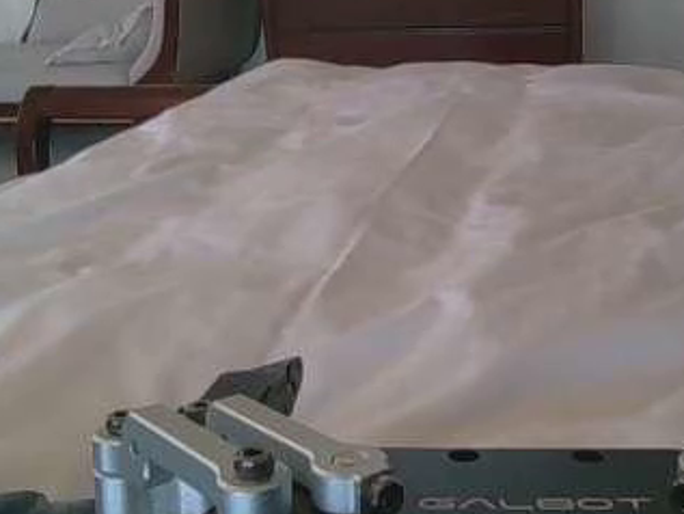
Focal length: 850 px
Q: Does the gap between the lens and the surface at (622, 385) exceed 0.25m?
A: yes
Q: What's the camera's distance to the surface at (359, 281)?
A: 0.686m
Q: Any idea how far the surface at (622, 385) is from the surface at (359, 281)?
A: 0.236m
